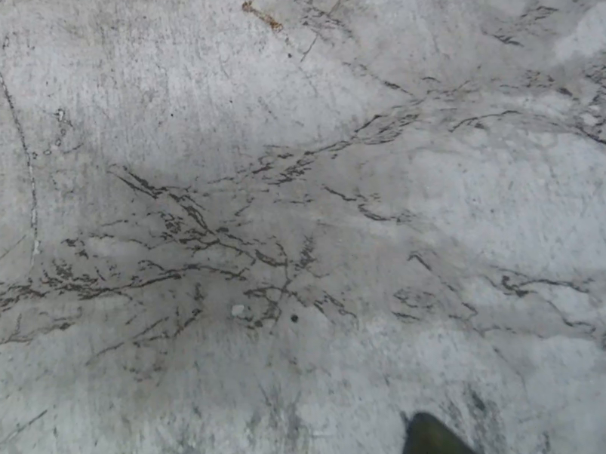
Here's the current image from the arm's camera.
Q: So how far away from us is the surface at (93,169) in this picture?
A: It's roughly 6.9 inches from the lens.
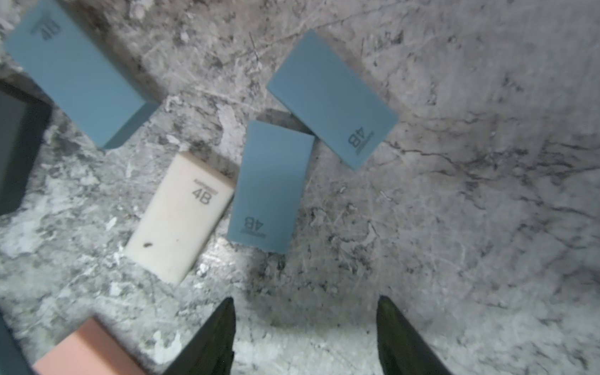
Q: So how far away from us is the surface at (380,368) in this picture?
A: It's roughly 4.6 inches from the lens.
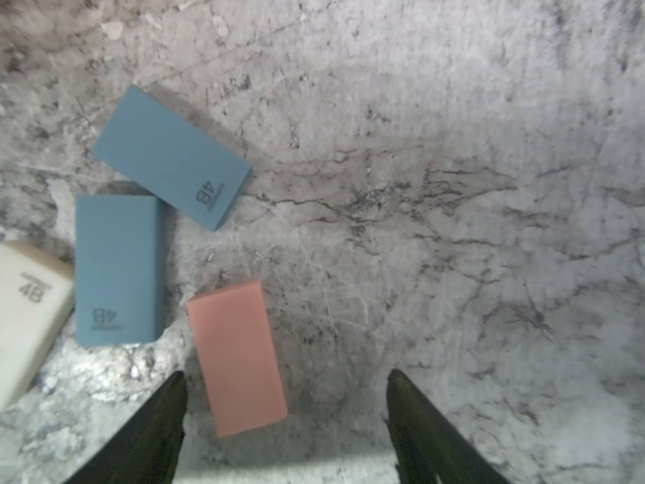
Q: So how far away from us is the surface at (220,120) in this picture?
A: It's roughly 3.6 inches from the lens.
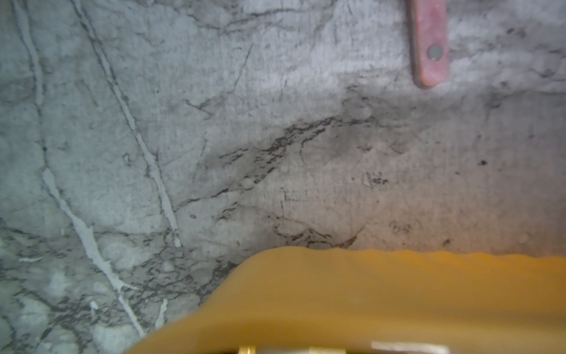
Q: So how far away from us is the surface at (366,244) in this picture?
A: It's roughly 3.8 inches from the lens.
